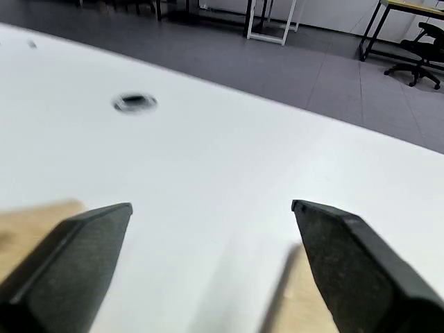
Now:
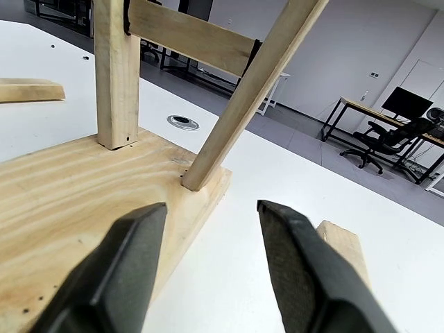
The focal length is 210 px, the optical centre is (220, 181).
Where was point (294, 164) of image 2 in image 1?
[293, 132]
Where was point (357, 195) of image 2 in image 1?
[383, 161]
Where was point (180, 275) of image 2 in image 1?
out of view
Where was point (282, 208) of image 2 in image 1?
on the gripper
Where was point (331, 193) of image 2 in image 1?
[342, 168]
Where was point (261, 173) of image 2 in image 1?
[243, 160]
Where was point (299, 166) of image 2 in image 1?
[299, 134]
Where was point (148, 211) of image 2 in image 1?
on the gripper
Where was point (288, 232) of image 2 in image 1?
on the gripper
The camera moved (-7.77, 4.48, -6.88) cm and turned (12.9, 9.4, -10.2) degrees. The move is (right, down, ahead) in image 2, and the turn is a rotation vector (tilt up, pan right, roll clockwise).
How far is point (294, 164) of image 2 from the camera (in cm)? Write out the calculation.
Match in image 1: (293, 132)
Lens distortion: small
Corrected for the turn = (293, 132) rotated by (-12.9, -9.4, 10.2) degrees = (258, 191)
Parallax in x = 258 - 294 = -36 px
Pixels from centre = 258 - 220 = 38 px
Depth = (focal length * move right - pixels from centre * move ahead) / parallax = (210 * (-7.77) - 38 * (-6.88)) / (-36) = (-1631.7 - (-261.44)) / (-36) = -1370.26 / (-36) = 38.1 cm
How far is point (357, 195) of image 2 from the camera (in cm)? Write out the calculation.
Match in image 1: (383, 161)
Lens distortion: small
Corrected for the turn = (383, 161) rotated by (-12.9, -9.4, 10.2) degrees = (333, 232)
Parallax in y = 232 - 195 = 37 px
Pixels from centre = 232 - 181 = 51 px
Depth = (focal length * move down - pixels from centre * move ahead) / parallax = (210 * 4.48 - 51 * (-6.88)) / 37 = (940.8 - (-350.88)) / 37 = 1291.68 / 37 = 34.9 cm
